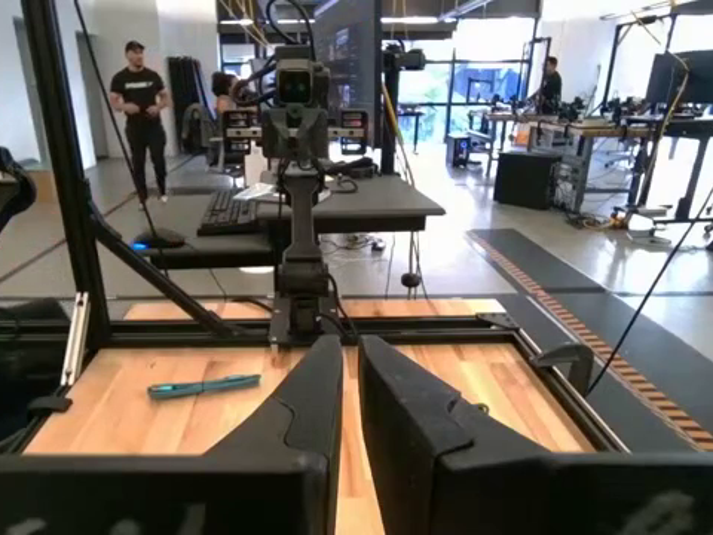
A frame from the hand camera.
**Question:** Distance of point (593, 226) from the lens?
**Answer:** 4554 mm, roughly.

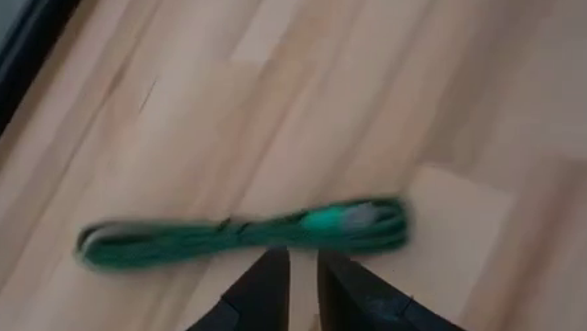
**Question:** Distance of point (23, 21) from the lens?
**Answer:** 281 mm, roughly.

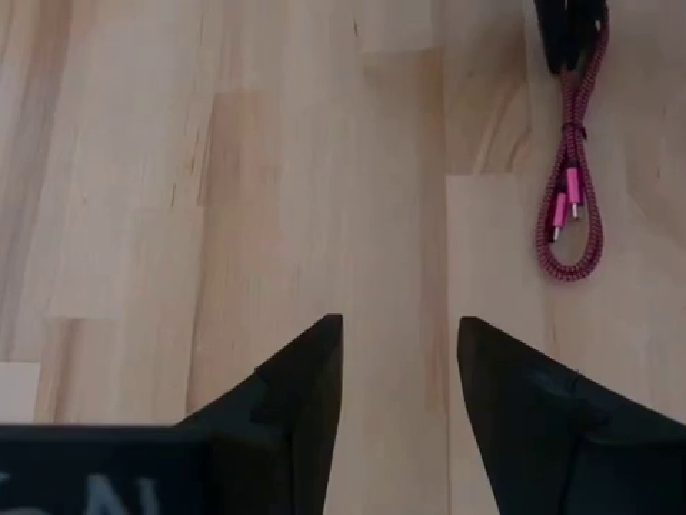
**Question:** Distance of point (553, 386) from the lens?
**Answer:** 70 mm, roughly.

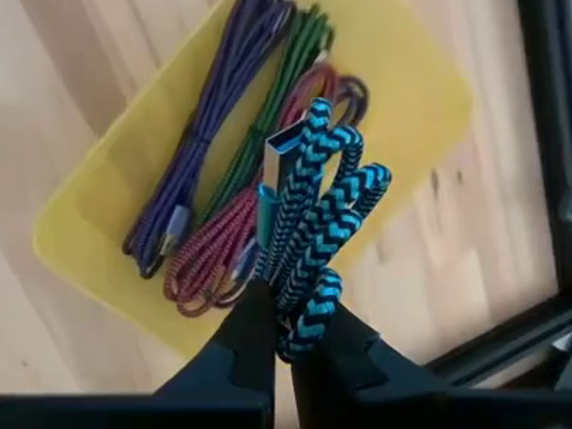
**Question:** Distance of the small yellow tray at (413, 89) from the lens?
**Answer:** 294 mm, roughly.

